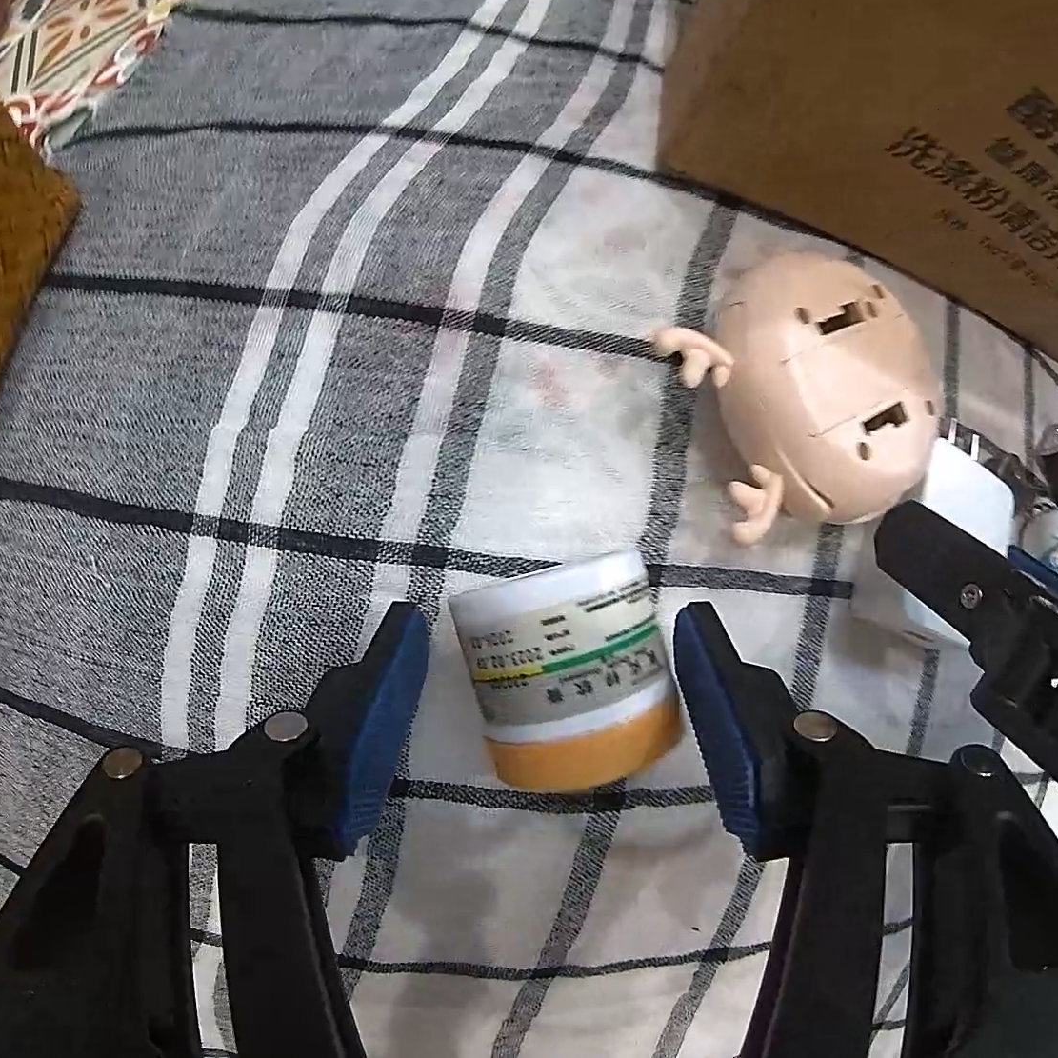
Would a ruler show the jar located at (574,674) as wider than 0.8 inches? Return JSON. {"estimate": true}
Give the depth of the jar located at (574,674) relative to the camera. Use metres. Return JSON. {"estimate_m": 0.095}
